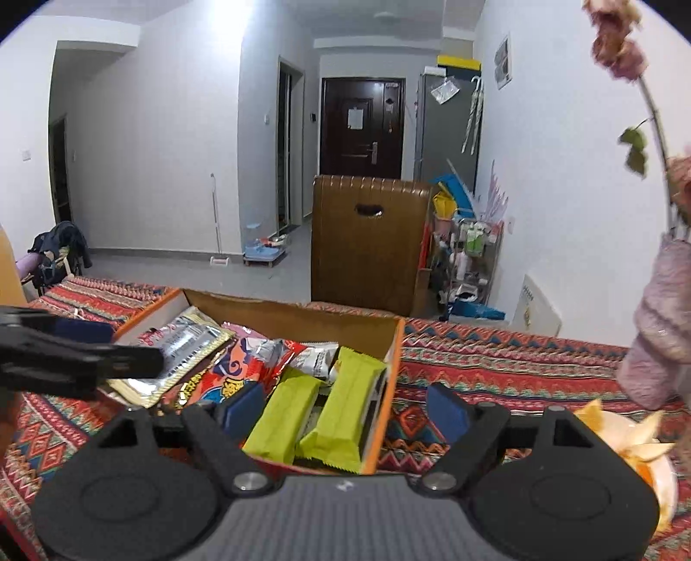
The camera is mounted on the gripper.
The box at (390, 366) lies at roughly 312 mm from the camera.
The depth at point (347, 160) is 4228 mm.
Point (143, 215) lies at roughly 2735 mm from the camera.
In this photo, of the green bars at (287, 411) and the cloth at (496, 366), the one closer to the camera is the green bars.
Point (334, 209) and the green bars at (287, 411) sit about 871 mm from each other.
Compared with point (489, 442), point (437, 80) is farther from the lens by 2058 mm.
For point (167, 143) versus point (572, 215), the deeper object is point (167, 143).
Point (334, 209) is at a depth of 1032 mm.
